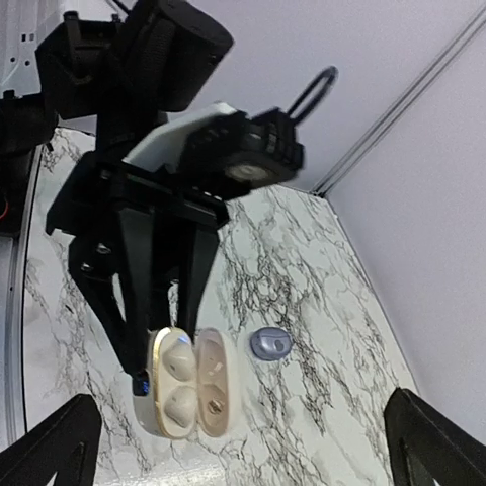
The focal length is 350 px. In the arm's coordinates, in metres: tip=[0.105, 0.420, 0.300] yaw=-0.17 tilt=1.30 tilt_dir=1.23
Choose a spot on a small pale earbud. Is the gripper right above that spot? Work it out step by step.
Small pale earbud: at (180, 407)
Spot straight below the gripper: (89, 476)
Gap right in the picture ≈ 0.002 m
Gap up in the picture ≈ 0.020 m
Picture right, in the arm's axes = (cos(yaw), sin(yaw)) = (cos(-0.17), sin(-0.17)) = (0.986, -0.169)
Picture up, in the arm's axes = (-sin(yaw), cos(yaw)) = (0.169, 0.986)
Move = gap right × picture right + gap up × picture up = 0.002 × (0.986, -0.169) + 0.020 × (0.169, 0.986) = (0.005, 0.019) m
New position = tip + move = (0.105, 0.420) + (0.005, 0.019) = (0.110, 0.439) m
Distance to move = √(0.005² + 0.019²) = 0.01965 m
Lined up (within 0.02 m)? 0.01965 < 0.02, so yes
